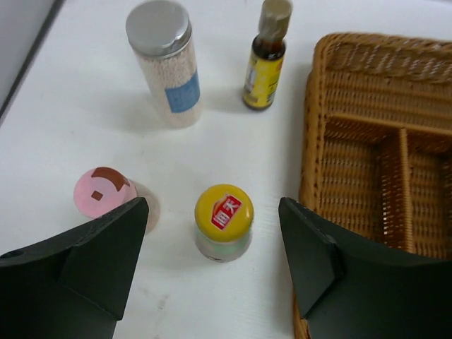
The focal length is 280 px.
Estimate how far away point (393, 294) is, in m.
0.052
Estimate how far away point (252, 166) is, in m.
0.361
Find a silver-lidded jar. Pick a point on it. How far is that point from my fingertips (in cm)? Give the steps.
Where the fingertips would meet: at (212, 204), depth: about 14.9 cm
Silver-lidded jar: at (157, 25), depth: about 24.5 cm
Forward = object depth - fingertip depth = 24.5 - 14.9 = 9.6 cm
Right of the fingertips: about -5.2 cm
Down from the fingertips: about -15.0 cm
Total distance = sqrt(forward^2 + right^2 + down^2) = sqrt(9.6^2 + (-5.2)^2 + (-15.0)^2) = 18.6 cm
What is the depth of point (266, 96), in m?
0.349
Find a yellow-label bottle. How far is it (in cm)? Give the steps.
Location: (269, 46)
Opposite edges: (251, 50), (283, 57)
Apparent size = sqrt((283 - 251)^2 + (57 - 50)^2) = 33 px
Actual size: about 3.5 cm
Depth = focal length * actual size / apparent size = 280 * 3.5 / 33 = 29.7 cm
